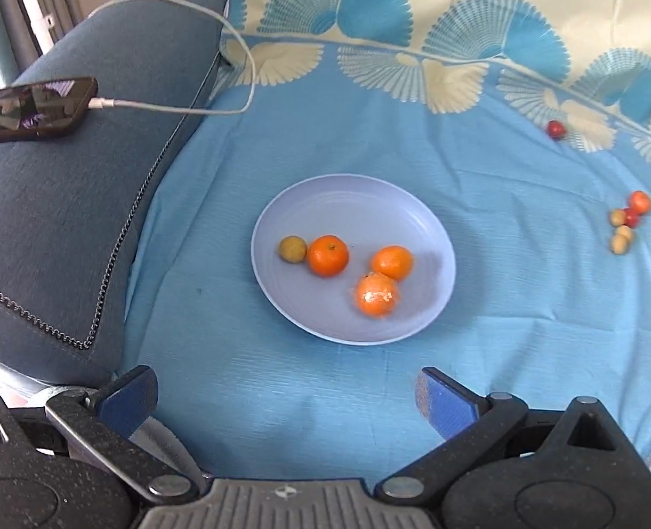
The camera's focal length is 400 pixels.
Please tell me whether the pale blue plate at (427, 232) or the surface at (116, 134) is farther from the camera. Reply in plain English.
I'd go with the pale blue plate at (427, 232).

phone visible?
Yes.

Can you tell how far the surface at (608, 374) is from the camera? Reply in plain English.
It's 34.0 centimetres away.

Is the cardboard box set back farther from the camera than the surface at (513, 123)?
I can't find the cardboard box in this picture.

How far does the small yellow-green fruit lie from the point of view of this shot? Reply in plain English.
Roughly 37.3 centimetres.

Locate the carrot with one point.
I don't see the carrot anywhere in the frame.

